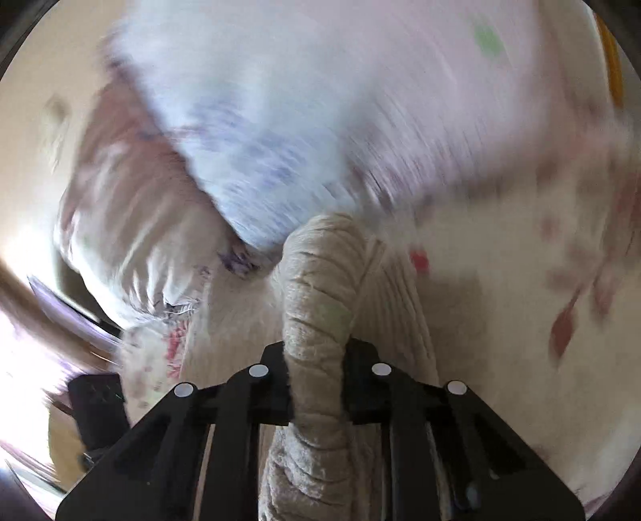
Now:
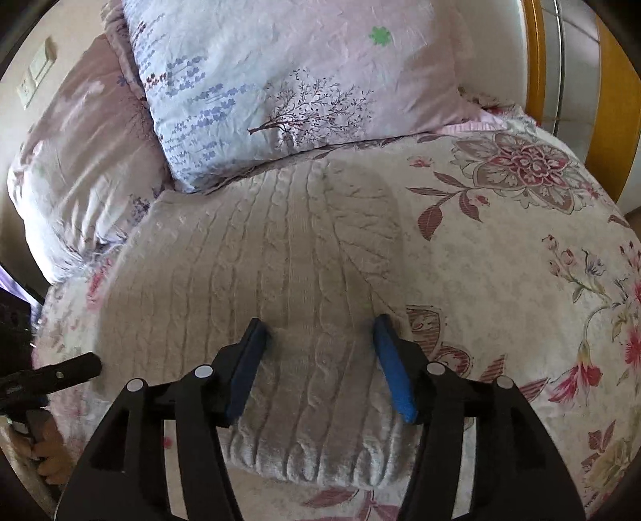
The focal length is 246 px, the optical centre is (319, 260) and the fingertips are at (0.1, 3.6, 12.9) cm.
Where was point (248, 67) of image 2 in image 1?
[311, 105]
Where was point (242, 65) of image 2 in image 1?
[301, 102]
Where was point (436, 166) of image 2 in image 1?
[565, 232]
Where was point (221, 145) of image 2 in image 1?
[296, 210]
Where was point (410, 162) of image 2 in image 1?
[535, 226]
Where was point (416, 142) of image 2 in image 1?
[536, 191]
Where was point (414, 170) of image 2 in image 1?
[540, 239]
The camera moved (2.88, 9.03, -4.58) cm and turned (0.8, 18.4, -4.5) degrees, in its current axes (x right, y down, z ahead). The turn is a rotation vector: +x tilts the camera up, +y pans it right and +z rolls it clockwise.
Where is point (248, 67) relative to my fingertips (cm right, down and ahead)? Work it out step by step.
In image 1: (311, 105)
Lens distortion: too large to triangulate
Estimated depth ≈ 19.0 cm
Right of the camera ≈ -7.5 cm
Down from the camera ≈ -20.1 cm
From the fingertips = (right, down, depth) - fingertips = (-7.5, -20.1, 19.0) - (0.1, 3.6, 12.9) = (-7.6, -23.7, 6.1) cm
Between the fingers? no
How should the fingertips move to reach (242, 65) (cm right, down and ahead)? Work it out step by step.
In image 1: (301, 102)
Lens distortion: too large to triangulate
Estimated depth ≈ 18.7 cm
Right of the camera ≈ -8.1 cm
Down from the camera ≈ -20.5 cm
From the fingertips = (right, down, depth) - fingertips = (-8.1, -20.5, 18.7) - (0.1, 3.6, 12.9) = (-8.2, -24.1, 5.8) cm
Between the fingers? no
